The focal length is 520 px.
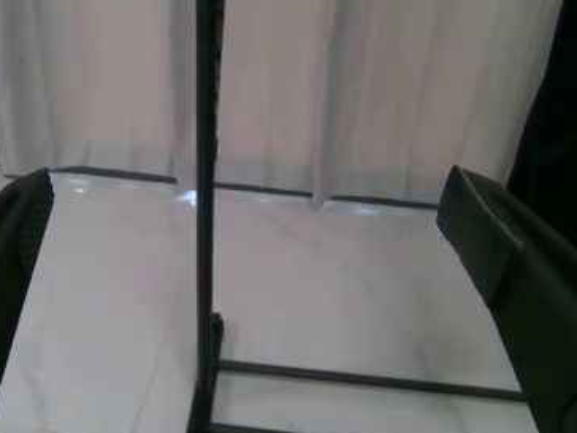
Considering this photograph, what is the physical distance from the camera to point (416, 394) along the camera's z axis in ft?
3.360

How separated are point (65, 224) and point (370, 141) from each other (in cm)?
89.2

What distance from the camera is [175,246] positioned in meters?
1.325

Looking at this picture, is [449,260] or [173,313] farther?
[449,260]

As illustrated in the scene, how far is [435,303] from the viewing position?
1.271 metres

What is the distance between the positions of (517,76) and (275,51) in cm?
61.6

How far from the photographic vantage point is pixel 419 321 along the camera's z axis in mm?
1209

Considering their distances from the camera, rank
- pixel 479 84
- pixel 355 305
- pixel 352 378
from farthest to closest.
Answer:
pixel 479 84 > pixel 355 305 > pixel 352 378

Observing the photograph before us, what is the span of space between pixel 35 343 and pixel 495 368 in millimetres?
929

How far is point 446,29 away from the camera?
1.368 meters

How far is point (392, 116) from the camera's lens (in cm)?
149.5

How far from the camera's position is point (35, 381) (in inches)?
35.94

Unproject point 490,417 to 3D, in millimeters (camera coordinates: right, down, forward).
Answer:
(358, 363, 1004)

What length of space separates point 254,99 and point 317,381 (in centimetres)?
81.0

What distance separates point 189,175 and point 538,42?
3.167 ft

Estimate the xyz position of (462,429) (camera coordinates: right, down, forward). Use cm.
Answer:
(30.0, 37.4, 97.3)

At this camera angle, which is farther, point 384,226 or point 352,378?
point 384,226

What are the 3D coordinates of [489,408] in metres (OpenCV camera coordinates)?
(0.362, 0.352, 1.021)

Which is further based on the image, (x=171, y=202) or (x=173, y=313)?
(x=171, y=202)

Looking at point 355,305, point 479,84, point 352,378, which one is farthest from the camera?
point 479,84

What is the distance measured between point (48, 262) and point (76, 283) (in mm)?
106

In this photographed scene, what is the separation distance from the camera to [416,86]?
1449mm

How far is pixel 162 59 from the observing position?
1.381 meters
